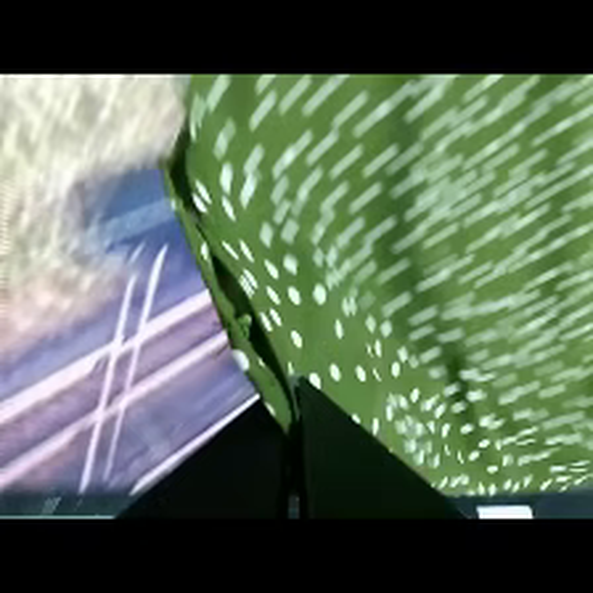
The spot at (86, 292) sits 0.231 m from the camera.
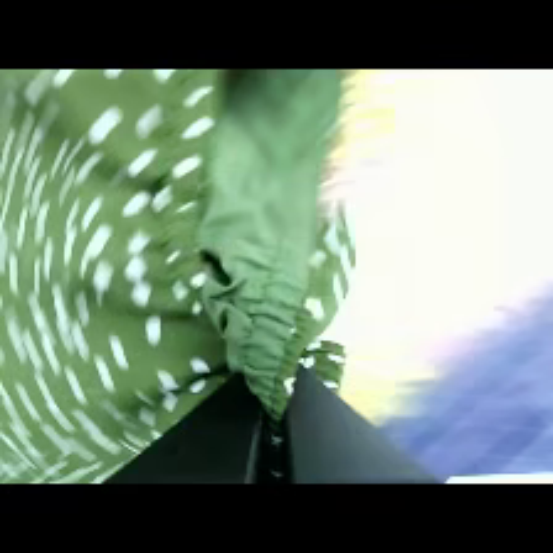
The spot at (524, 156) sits 0.248 m from the camera.
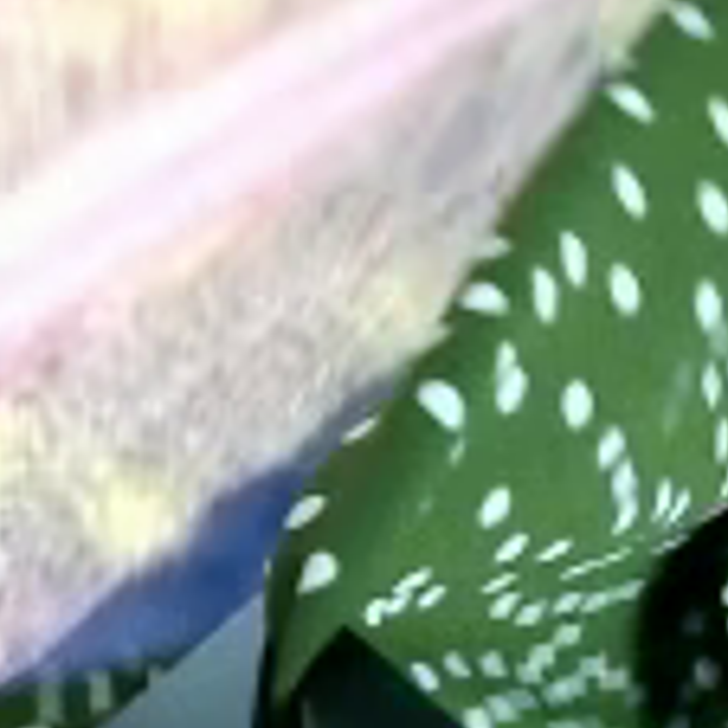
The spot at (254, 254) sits 0.331 m from the camera.
